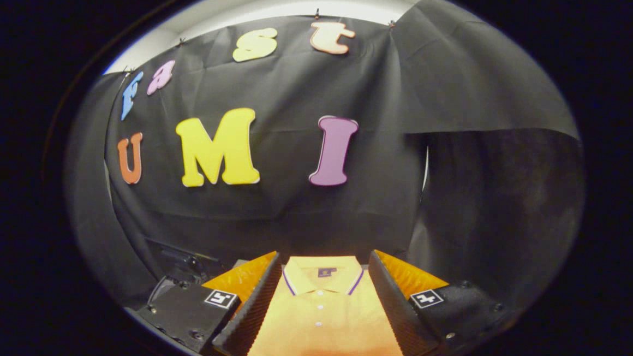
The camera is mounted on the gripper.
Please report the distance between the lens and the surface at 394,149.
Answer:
0.550 meters
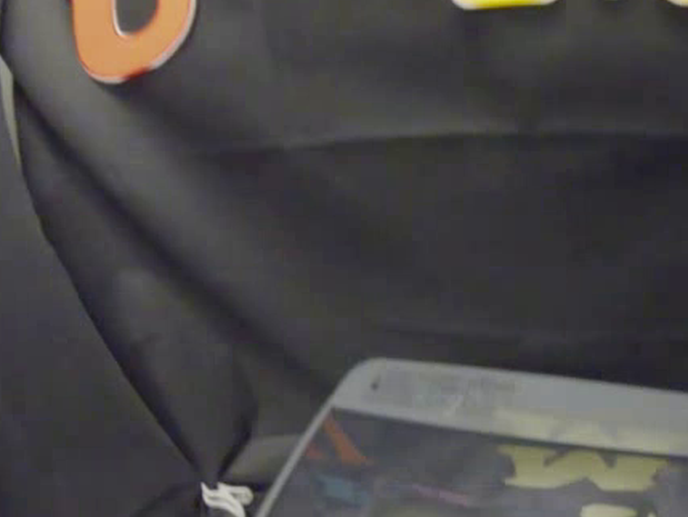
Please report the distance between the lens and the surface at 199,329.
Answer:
0.678 meters
